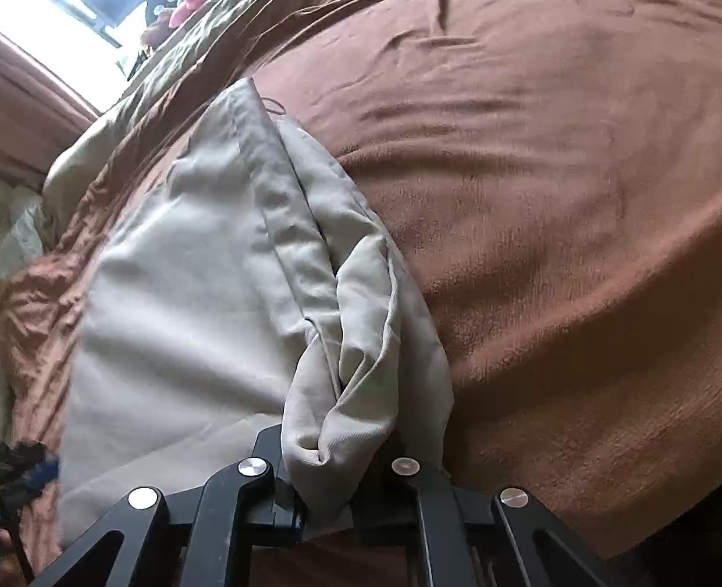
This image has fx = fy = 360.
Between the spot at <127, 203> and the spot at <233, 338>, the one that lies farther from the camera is the spot at <127, 203>.
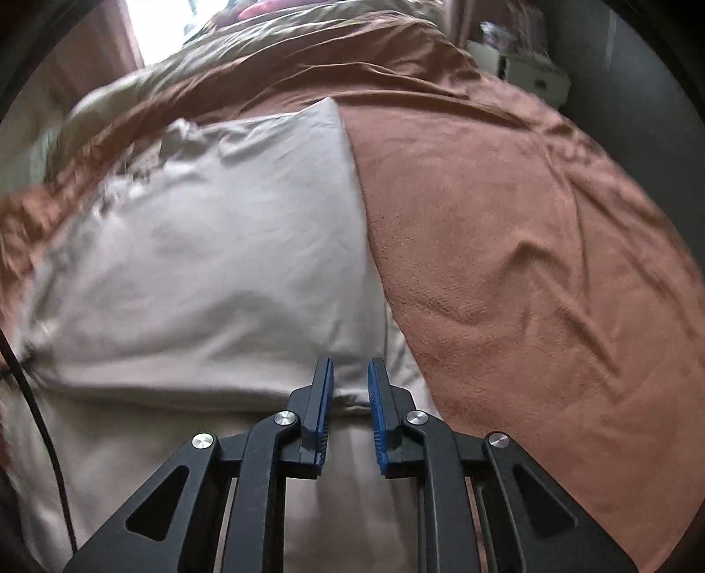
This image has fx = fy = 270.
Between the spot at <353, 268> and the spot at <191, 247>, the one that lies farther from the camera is the spot at <191, 247>.
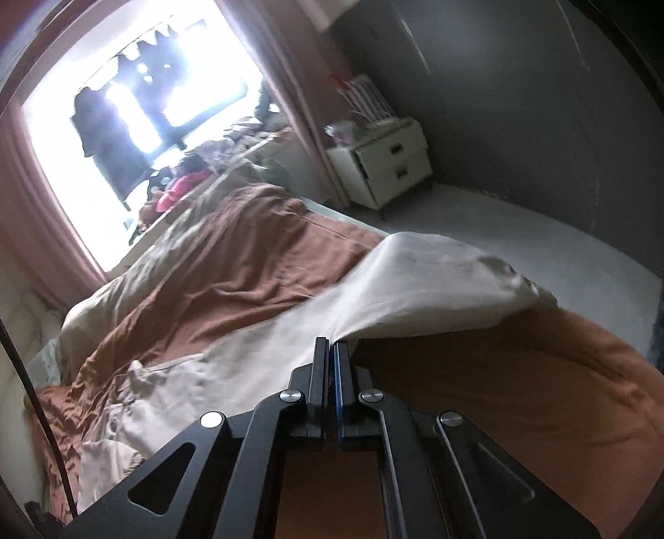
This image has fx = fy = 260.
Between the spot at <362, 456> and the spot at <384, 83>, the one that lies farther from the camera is the spot at <384, 83>.
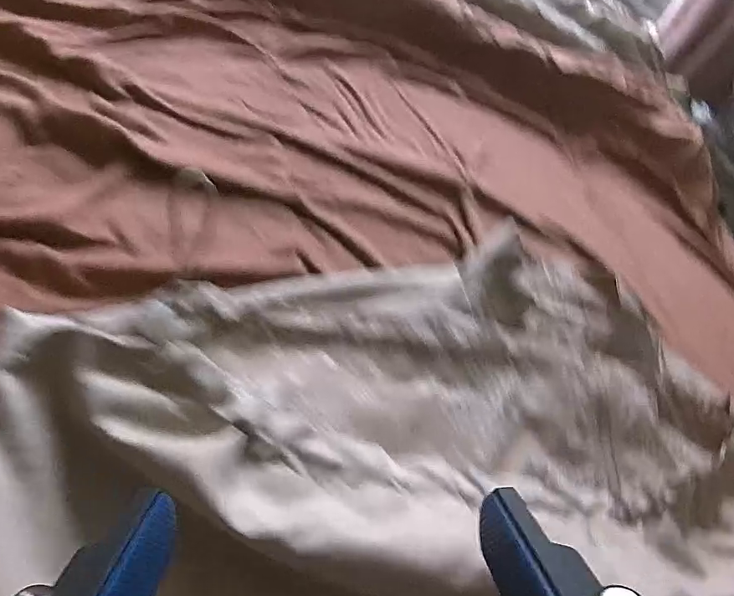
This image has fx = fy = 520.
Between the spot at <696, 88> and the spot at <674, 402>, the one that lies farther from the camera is the spot at <696, 88>.
